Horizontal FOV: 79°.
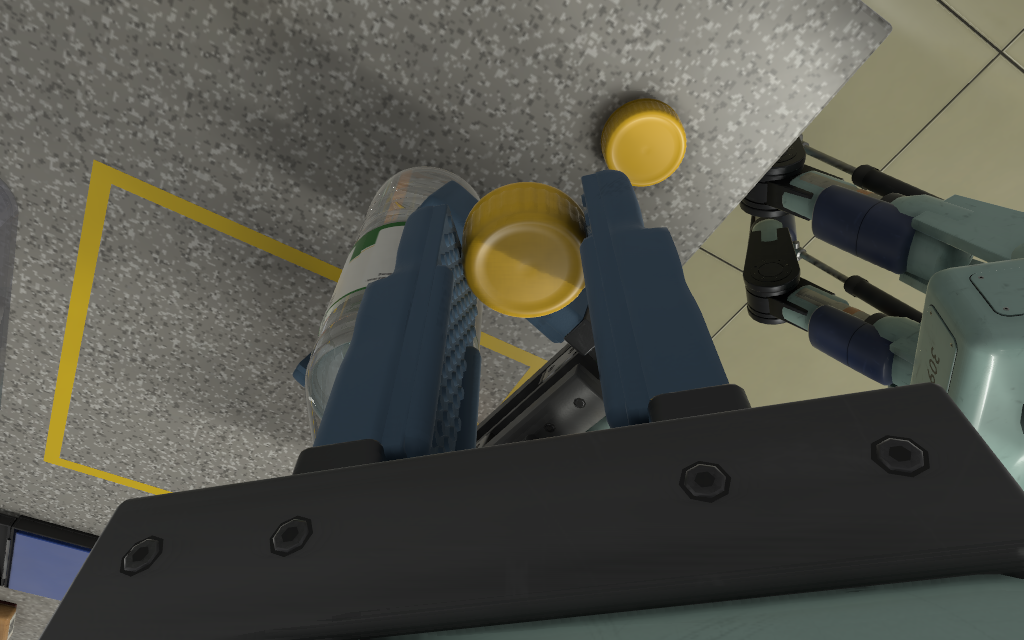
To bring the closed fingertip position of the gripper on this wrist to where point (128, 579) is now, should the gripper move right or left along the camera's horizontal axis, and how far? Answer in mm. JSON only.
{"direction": "left", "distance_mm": 44}

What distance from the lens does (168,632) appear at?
6.0cm

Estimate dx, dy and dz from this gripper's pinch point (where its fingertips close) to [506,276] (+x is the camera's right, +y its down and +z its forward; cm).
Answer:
(-0.5, 1.0, -0.7)

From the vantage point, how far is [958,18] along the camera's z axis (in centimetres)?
111.2

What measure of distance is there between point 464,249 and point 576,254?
0.03m

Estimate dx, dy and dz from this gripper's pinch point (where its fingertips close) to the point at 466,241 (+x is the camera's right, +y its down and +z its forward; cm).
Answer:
(-1.4, 0.2, -1.1)

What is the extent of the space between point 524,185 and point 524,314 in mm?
31

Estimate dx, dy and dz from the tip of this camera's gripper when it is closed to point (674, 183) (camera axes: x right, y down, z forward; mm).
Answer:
(82, -52, 175)

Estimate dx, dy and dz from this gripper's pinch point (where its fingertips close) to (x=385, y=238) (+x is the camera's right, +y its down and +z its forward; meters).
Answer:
(-0.057, -0.015, 0.109)

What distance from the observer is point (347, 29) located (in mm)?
282

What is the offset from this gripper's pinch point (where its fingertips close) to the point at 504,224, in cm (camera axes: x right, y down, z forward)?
(-0.5, -0.1, -1.6)

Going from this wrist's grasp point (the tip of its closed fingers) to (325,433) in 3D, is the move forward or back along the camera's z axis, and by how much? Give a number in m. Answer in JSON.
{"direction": "back", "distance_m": 0.061}

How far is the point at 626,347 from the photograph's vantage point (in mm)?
93

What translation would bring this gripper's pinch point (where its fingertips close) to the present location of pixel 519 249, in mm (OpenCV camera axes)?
(-2, 4, -11)

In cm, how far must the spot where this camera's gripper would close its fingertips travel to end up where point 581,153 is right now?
18.0

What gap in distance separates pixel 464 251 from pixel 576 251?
26 mm

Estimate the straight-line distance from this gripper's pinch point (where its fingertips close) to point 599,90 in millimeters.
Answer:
175

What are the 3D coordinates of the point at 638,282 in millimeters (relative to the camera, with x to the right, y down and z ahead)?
(21, -6, 103)

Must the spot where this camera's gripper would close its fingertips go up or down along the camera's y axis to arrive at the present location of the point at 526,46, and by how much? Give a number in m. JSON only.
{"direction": "up", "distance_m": 0.106}

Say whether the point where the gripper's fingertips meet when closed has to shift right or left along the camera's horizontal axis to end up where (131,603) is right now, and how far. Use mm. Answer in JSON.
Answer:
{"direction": "left", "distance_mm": 42}
